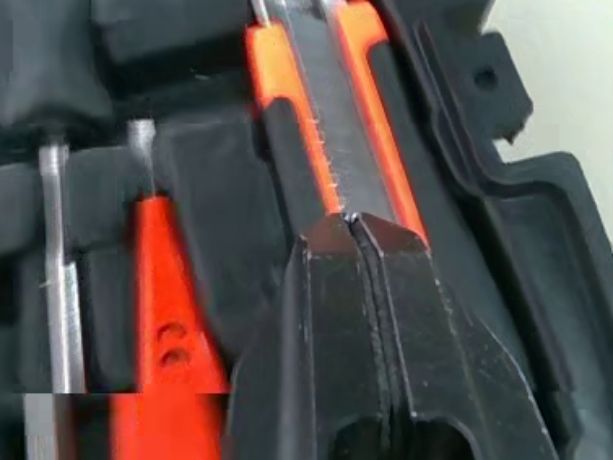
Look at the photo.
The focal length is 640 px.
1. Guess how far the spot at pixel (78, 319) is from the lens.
126 mm, roughly.
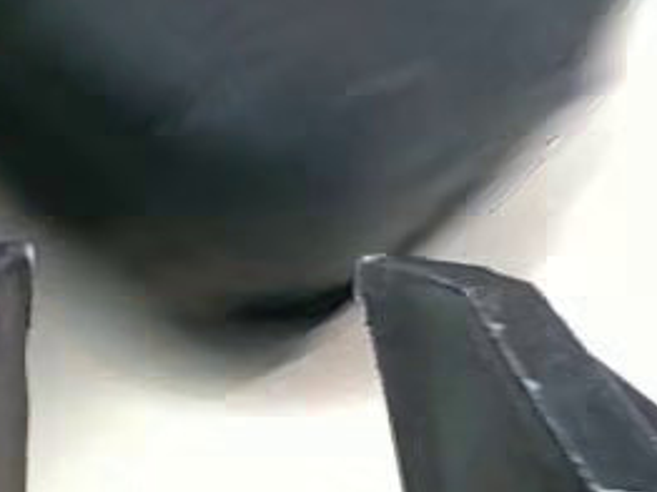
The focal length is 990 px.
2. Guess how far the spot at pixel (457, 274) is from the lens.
91 mm, roughly.
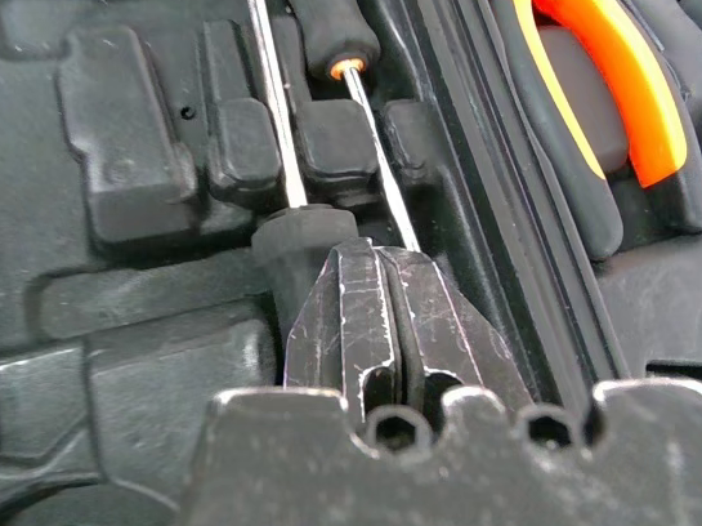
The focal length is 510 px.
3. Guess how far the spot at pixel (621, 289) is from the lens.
126 mm, roughly.
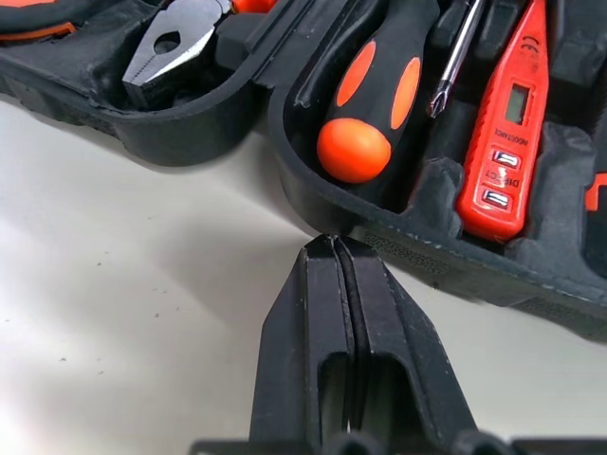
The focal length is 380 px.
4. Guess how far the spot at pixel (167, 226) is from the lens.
112 mm, roughly.
